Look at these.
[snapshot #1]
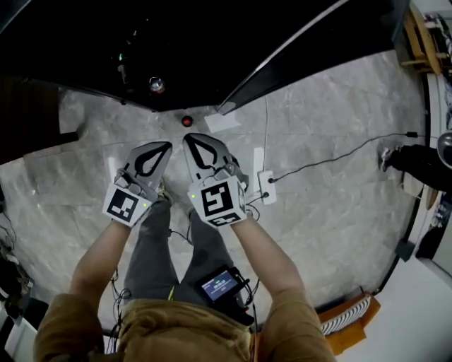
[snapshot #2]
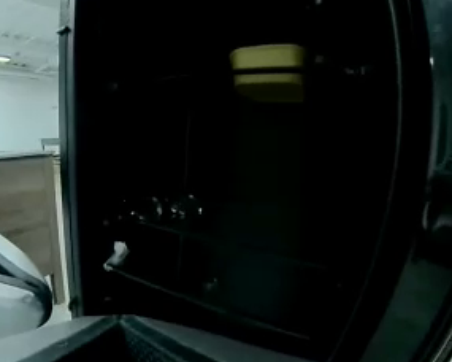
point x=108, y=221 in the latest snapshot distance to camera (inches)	14.1
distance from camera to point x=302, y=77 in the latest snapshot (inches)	12.4
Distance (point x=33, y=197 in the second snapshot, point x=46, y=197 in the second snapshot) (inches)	2.6
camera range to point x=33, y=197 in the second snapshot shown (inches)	29.9
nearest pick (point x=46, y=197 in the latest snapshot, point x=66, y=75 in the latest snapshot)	point x=66, y=75 in the latest snapshot
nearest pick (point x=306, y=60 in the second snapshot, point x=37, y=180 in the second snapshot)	point x=306, y=60 in the second snapshot
